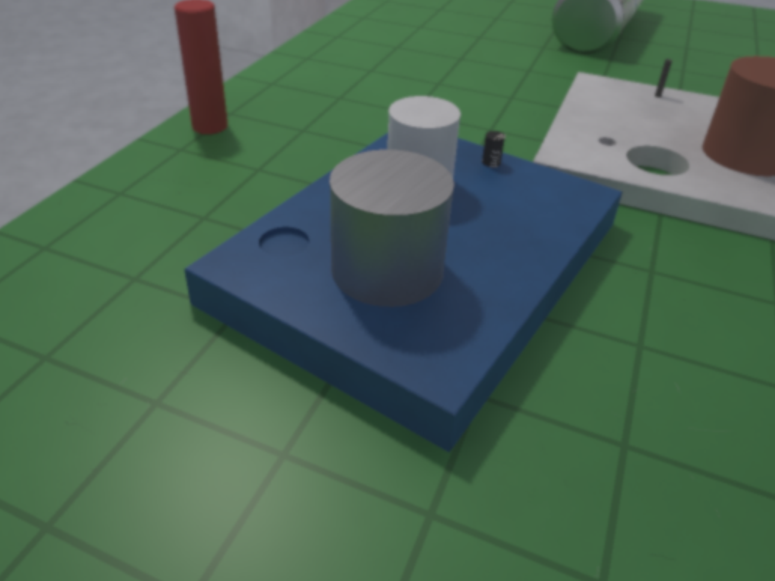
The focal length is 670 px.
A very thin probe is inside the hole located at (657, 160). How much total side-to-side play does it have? Approx. 0.03 metres
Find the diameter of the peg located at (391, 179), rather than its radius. Approx. 0.05 metres
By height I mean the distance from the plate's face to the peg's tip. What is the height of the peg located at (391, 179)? Approx. 0.04 metres
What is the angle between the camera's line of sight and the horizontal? Approx. 41 deg
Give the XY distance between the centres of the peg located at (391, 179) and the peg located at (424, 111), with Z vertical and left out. Approx. 0.07 metres
